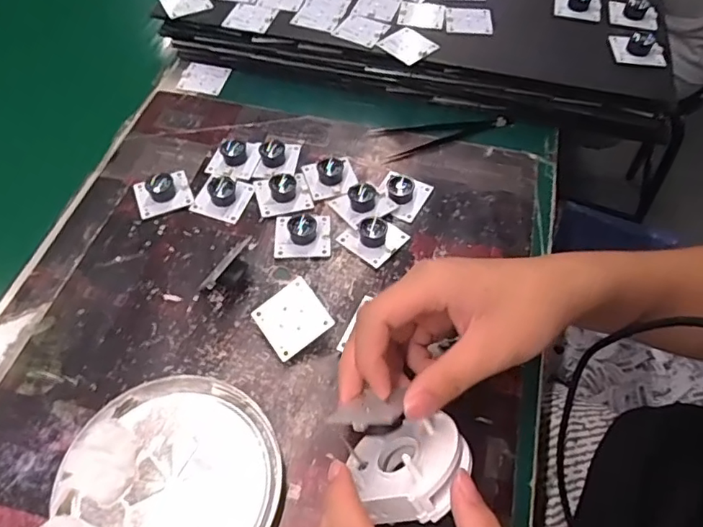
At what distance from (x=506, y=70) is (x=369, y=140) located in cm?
13.7

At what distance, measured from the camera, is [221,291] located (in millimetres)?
409

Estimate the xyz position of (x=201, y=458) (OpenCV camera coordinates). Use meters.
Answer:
(-0.094, 0.121, 0.342)

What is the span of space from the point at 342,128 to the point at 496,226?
0.171 metres

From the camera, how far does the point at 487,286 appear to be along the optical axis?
302 mm

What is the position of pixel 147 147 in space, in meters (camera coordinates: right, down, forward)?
(-0.184, -0.105, 0.495)

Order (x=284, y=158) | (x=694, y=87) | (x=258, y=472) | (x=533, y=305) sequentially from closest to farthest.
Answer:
1. (x=533, y=305)
2. (x=258, y=472)
3. (x=284, y=158)
4. (x=694, y=87)

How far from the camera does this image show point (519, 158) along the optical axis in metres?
0.494

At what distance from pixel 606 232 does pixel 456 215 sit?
27.38 inches

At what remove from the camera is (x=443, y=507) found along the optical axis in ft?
0.918

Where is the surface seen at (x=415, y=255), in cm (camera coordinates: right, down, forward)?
(5.0, -0.7, 43.1)

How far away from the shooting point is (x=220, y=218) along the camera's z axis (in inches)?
17.66

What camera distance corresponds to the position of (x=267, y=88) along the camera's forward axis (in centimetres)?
56.3

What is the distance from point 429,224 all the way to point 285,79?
0.228 m

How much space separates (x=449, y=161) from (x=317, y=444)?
10.72 inches

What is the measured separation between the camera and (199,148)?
0.494m

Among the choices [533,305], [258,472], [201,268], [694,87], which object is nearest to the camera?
[533,305]

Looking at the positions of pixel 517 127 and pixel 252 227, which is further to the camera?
pixel 517 127

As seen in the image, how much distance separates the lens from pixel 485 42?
51.8cm

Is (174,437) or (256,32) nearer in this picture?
(174,437)

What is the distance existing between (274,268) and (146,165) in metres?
0.160

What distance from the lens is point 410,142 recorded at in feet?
1.646

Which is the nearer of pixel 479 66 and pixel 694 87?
pixel 479 66
